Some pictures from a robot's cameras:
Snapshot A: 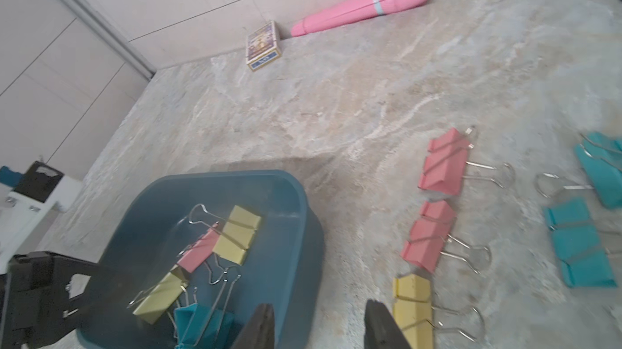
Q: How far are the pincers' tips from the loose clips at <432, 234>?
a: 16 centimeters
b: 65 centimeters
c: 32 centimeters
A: a
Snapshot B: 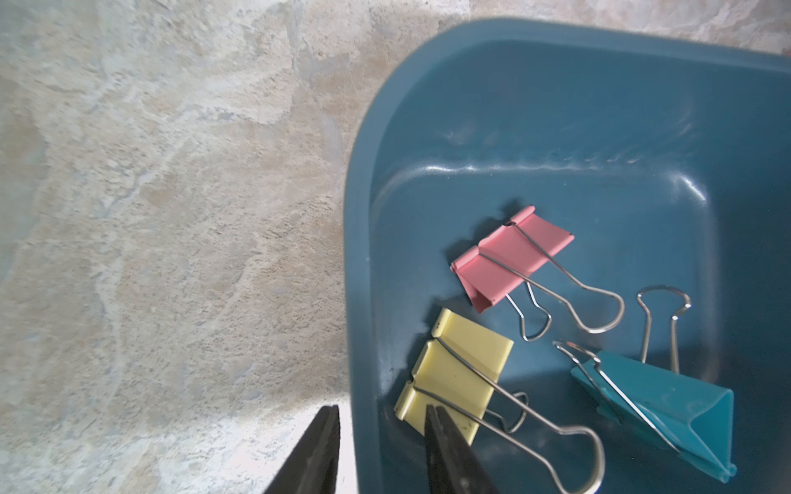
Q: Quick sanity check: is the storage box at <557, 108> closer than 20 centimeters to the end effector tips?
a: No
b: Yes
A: b
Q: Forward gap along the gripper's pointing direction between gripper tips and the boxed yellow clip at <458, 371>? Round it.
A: 2 centimeters.
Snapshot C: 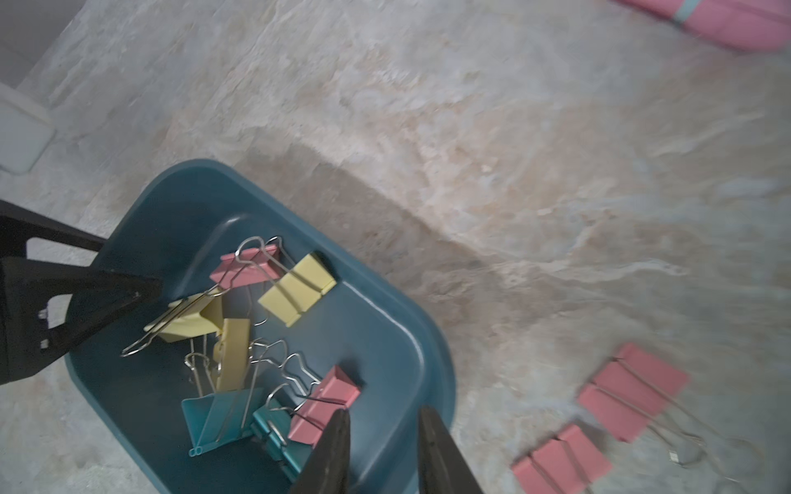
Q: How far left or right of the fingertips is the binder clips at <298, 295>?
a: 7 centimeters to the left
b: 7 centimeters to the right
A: a
